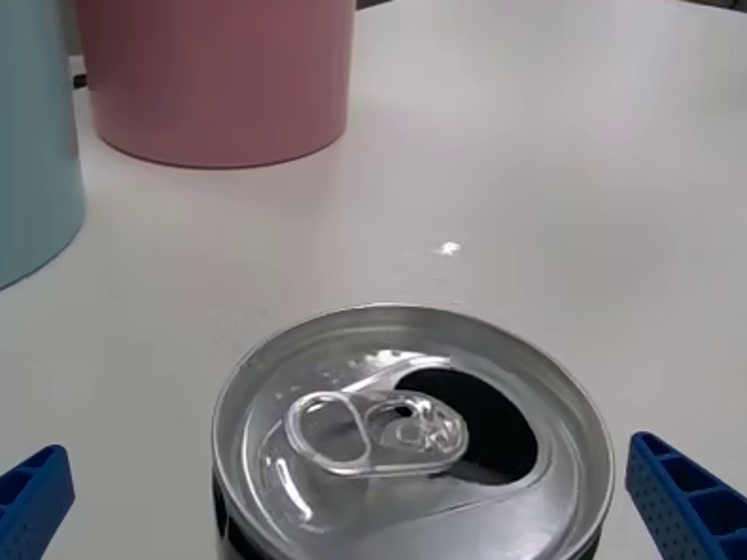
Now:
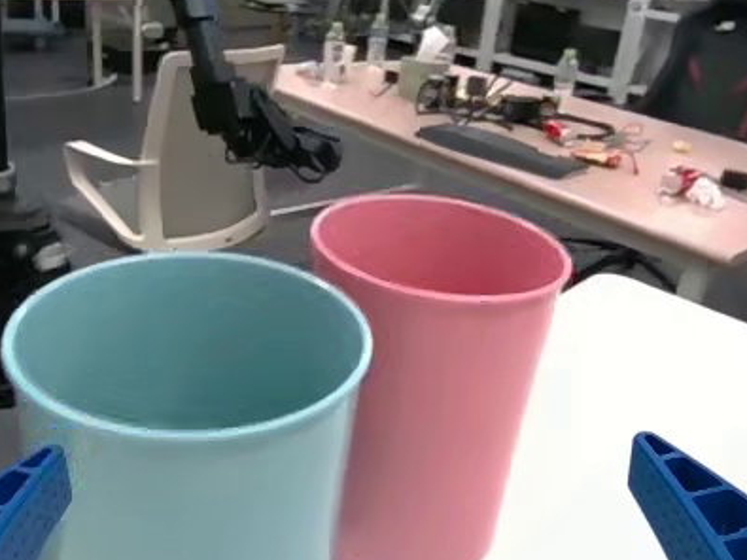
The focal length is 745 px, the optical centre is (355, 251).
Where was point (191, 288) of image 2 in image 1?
out of view
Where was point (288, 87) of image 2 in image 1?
out of view
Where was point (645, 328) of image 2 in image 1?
out of view
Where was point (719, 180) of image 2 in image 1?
out of view
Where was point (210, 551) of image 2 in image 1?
out of view
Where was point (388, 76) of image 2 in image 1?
out of view
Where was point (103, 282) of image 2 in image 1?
out of view
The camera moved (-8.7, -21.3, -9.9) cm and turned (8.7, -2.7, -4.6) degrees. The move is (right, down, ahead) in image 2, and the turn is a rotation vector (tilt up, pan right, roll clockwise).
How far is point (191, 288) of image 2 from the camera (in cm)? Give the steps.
In image 1: out of view, so can't triangulate
Depth by eye: about 41.7 cm
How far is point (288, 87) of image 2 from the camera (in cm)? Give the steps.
In image 1: out of view, so can't triangulate
Depth by eye: about 240.8 cm
